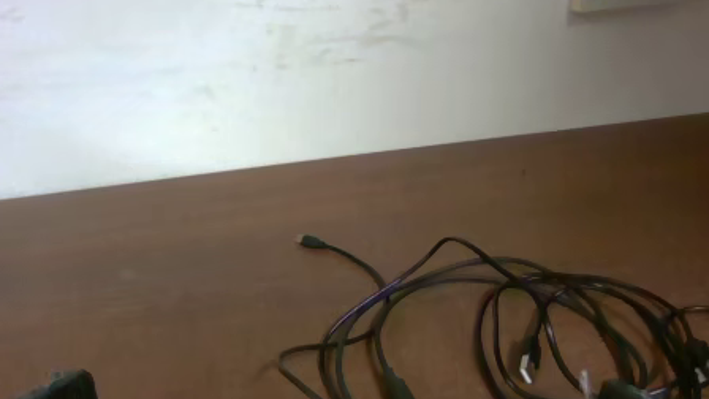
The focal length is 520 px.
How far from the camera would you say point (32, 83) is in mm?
552

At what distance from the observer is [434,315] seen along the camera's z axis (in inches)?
14.25

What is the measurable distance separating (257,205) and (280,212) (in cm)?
3.4

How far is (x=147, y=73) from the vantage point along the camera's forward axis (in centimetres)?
56.1

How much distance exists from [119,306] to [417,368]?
241 mm

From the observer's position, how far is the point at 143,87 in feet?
1.86

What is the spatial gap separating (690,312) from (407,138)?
1.196 feet

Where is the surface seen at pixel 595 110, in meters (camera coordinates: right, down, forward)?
(0.301, -0.111, 0.643)

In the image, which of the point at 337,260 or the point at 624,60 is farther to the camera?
the point at 624,60

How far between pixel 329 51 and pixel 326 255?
249 millimetres

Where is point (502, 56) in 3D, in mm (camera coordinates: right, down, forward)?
(171, -165, 597)

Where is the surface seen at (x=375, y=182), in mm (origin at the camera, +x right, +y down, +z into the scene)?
(23, -18, 558)

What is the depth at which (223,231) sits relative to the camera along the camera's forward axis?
49.5 centimetres

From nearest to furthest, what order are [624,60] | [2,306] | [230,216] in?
[2,306] → [230,216] → [624,60]

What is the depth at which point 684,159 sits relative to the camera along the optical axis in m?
0.55

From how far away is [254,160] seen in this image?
2.046ft

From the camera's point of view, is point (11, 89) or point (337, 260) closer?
point (337, 260)

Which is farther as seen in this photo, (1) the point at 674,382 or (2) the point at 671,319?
(2) the point at 671,319

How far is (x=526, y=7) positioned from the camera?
1.882 ft

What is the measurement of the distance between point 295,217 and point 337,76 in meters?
0.18

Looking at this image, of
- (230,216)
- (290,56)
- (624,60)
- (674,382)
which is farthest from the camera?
(624,60)

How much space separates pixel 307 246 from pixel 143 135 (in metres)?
0.27

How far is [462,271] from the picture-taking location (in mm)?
405
